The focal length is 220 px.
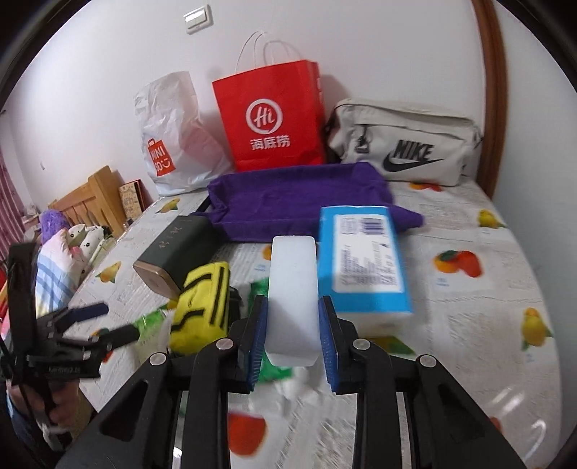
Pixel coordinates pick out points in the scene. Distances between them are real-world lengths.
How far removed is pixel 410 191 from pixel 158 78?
0.82 m

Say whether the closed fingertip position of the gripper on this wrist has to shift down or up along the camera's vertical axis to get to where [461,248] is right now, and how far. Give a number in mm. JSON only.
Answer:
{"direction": "up", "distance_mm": 33}

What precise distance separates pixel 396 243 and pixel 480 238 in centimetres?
21.1

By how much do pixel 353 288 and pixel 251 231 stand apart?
194 mm

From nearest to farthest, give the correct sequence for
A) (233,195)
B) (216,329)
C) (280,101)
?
(216,329) → (280,101) → (233,195)

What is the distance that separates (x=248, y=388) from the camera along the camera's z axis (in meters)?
0.07

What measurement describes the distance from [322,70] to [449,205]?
442mm

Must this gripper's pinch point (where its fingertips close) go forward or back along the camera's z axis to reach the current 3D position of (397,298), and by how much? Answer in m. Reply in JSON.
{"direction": "forward", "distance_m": 0.047}

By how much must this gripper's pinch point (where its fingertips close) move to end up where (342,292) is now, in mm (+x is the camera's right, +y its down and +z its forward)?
(42, 5, 61)

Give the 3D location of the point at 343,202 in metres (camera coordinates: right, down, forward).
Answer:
(0.090, -0.078, 0.391)

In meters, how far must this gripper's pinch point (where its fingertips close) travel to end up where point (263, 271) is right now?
0.18

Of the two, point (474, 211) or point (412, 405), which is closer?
point (412, 405)

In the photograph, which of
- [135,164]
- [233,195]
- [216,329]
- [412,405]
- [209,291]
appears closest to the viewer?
[412,405]

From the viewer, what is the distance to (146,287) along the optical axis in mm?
308

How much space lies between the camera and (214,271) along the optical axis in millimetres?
228

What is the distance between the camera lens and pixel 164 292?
0.27m

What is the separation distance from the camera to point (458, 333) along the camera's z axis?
18.1 centimetres

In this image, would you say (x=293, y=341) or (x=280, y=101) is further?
(x=280, y=101)

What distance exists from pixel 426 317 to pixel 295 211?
0.905ft

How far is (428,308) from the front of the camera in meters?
0.21

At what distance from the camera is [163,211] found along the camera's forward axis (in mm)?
504

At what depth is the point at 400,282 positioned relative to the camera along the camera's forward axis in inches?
7.33

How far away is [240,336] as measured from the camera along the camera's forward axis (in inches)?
3.33

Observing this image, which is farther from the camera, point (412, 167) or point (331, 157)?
point (331, 157)

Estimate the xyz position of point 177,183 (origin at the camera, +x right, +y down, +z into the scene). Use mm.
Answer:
(-311, -167, 518)

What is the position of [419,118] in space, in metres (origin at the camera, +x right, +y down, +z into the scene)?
(0.269, -0.271, 0.361)

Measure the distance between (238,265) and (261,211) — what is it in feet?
0.43
